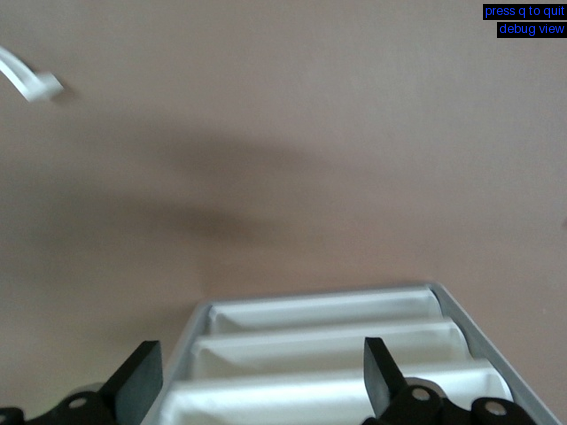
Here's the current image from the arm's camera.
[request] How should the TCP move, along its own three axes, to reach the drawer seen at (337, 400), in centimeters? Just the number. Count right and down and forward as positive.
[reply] +4.9, +8.6, +8.8
